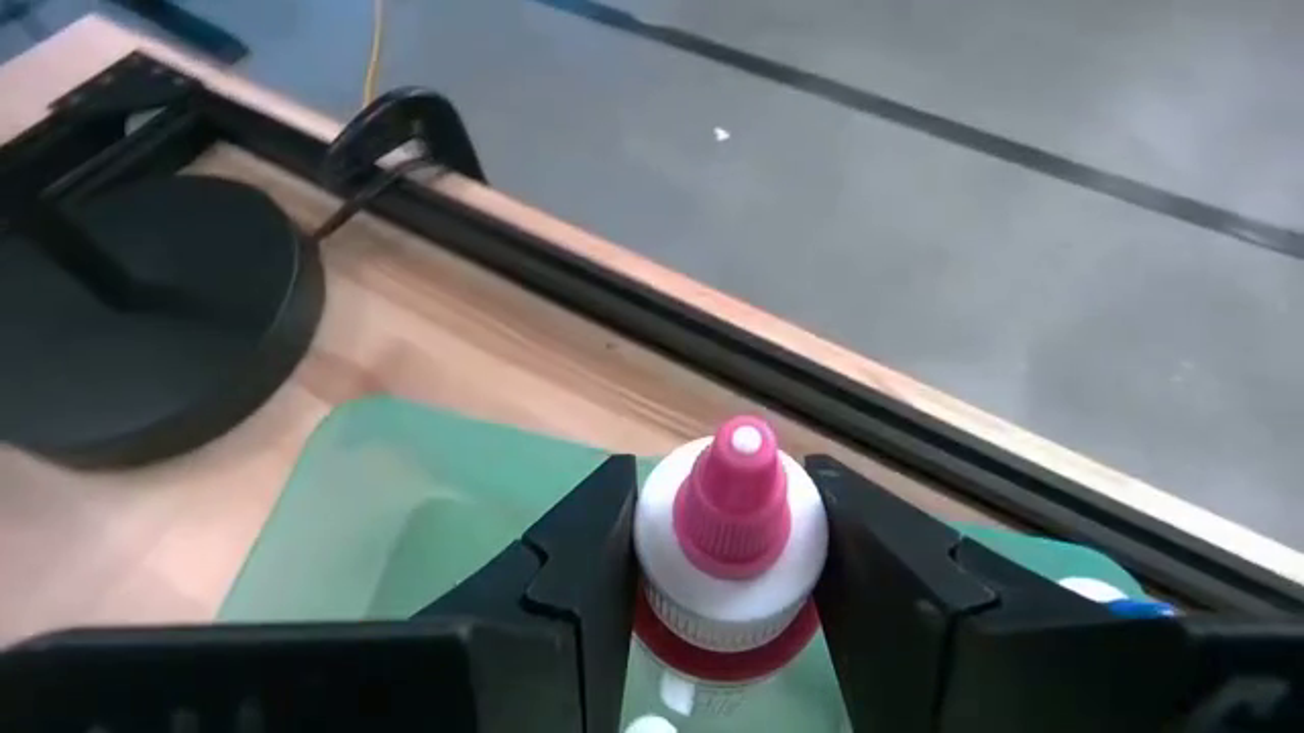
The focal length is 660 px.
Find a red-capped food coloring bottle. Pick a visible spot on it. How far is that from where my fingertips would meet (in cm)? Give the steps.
Where the fingertips would meet: pixel (723, 482), depth ~ 10.9 cm
Red-capped food coloring bottle: pixel (730, 526), depth ~ 8.1 cm
Ahead = object depth - fingertip depth = 8.1 - 10.9 = -2.8 cm
Right of the fingertips ~ -0.2 cm
Down from the fingertips ~ 0.1 cm
Distance = sqrt(ahead**2 + right**2 + down**2) = sqrt((-2.8)**2 + (-0.2)**2 + 0.1**2) = 2.8 cm
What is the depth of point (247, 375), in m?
0.282
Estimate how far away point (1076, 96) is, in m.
1.587
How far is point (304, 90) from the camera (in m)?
1.727
